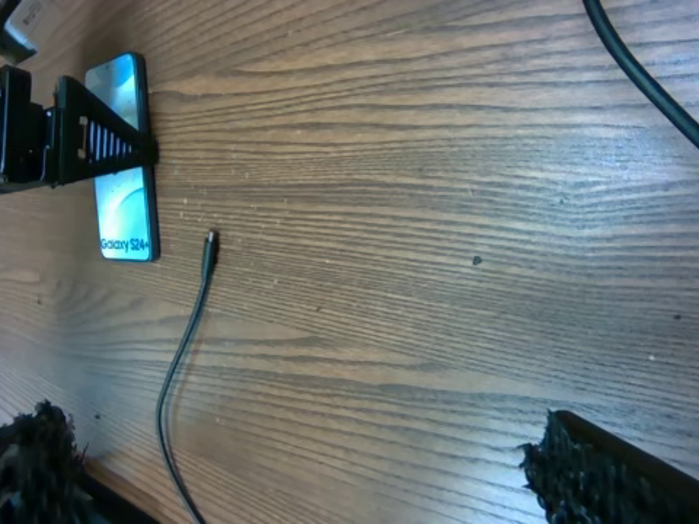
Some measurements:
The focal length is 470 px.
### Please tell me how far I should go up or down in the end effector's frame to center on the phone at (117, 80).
Up: 4.6 cm.

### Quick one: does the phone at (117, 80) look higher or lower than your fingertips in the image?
Higher.

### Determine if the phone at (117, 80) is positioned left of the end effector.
Yes.

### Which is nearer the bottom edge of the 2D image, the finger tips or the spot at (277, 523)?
The spot at (277, 523).

